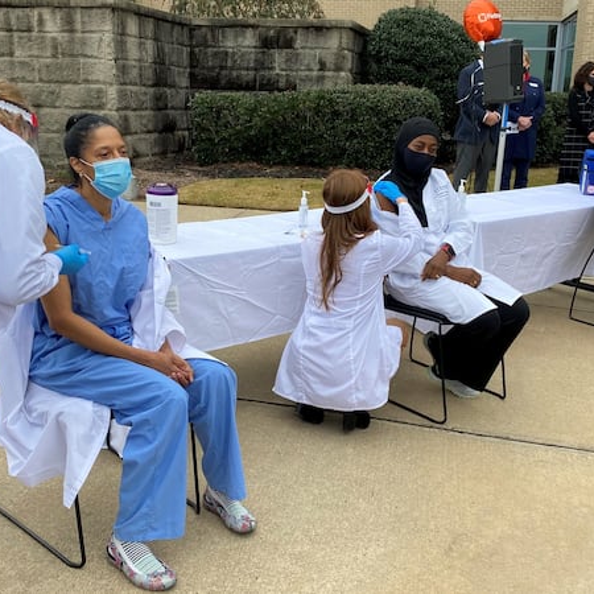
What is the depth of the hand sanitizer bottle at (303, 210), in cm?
409.0
